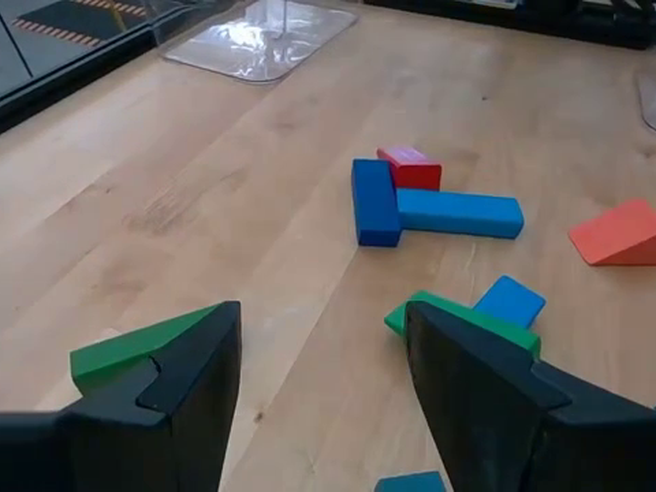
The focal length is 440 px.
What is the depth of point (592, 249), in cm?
26.1
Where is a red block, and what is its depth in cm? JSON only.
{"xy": [412, 168], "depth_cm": 28.7}
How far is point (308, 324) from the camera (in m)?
0.23
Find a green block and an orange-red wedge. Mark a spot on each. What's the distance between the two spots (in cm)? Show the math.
Green block: pixel (126, 354), depth: about 19.1 cm
Orange-red wedge: pixel (629, 237), depth: about 25.0 cm
Difference across the image: about 27.2 cm
Depth difference = 25.0 - 19.1 = 5.9 cm
Distance = sqrt(difference across the image^2 + depth difference^2) = sqrt(27.2^2 + 5.9^2) = 27.8 cm
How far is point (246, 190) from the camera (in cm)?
30.7
